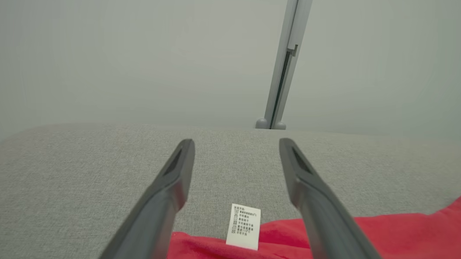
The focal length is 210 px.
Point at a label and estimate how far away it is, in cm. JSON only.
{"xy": [243, 227], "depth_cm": 17.6}
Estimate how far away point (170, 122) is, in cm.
75.4
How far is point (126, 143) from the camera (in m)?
0.34
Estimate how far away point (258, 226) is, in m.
0.18
